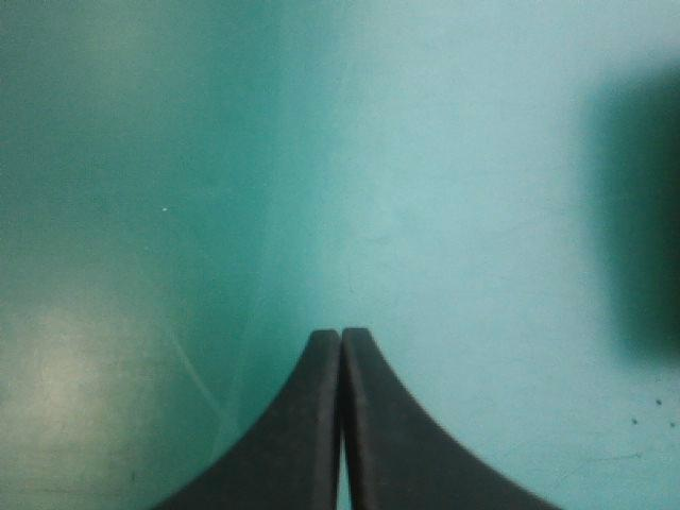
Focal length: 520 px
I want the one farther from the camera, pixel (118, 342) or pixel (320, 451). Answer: In terms of distance to the camera, between pixel (118, 342) and pixel (320, 451) the larger belongs to pixel (118, 342).
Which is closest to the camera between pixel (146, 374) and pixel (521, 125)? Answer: Comparing how far pixel (146, 374) and pixel (521, 125) are from the camera, the nearer is pixel (146, 374).
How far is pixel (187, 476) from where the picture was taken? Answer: Relative to the camera, pixel (187, 476) sits at a depth of 19.6cm.
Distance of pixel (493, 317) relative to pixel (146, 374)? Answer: The estimated distance from pixel (493, 317) to pixel (146, 374) is 13.9cm.
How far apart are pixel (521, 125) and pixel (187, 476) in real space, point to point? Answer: Measured in 3D, the distance from pixel (521, 125) to pixel (187, 476) is 19.7cm.
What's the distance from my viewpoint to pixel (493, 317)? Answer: Looking through the camera, pixel (493, 317) is about 21.7cm away.
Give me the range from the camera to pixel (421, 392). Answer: Pixel (421, 392) is at a depth of 20.9cm.
